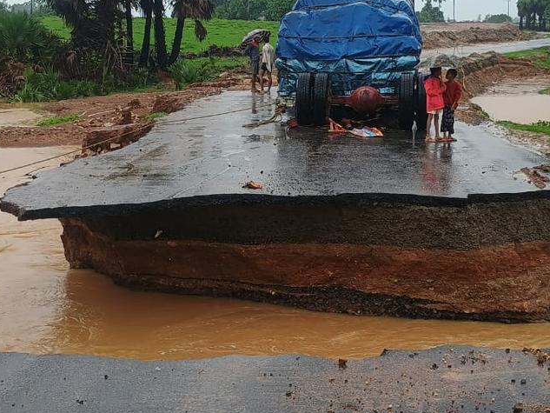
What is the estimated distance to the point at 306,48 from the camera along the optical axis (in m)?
10.4

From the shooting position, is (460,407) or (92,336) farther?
(92,336)

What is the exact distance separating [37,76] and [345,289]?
70.5 feet

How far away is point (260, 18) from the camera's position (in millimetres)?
56628

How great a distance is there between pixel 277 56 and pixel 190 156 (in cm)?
346

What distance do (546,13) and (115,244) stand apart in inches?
3137

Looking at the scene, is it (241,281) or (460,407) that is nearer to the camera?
(460,407)

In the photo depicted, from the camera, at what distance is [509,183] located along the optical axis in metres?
6.14

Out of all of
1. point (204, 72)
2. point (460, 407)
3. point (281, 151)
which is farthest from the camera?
point (204, 72)

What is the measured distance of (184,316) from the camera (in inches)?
238

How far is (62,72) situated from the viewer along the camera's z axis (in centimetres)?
2507

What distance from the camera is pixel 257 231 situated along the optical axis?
6.16 metres

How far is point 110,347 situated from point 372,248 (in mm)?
2274

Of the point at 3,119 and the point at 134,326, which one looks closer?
the point at 134,326

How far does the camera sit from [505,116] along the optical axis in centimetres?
1963

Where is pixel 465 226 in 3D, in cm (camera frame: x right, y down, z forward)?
(163, 17, 577)

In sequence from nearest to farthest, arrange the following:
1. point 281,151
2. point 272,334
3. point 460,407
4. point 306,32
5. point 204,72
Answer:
point 460,407 < point 272,334 < point 281,151 < point 306,32 < point 204,72

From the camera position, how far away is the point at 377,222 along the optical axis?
5891 millimetres

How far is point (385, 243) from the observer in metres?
5.90

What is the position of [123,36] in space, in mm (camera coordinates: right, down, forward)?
(-5582, -6335, 25810)

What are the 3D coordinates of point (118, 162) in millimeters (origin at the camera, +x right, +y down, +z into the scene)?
(-1703, -491, 7693)

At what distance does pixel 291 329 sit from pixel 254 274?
0.74 meters

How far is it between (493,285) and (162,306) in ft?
9.58
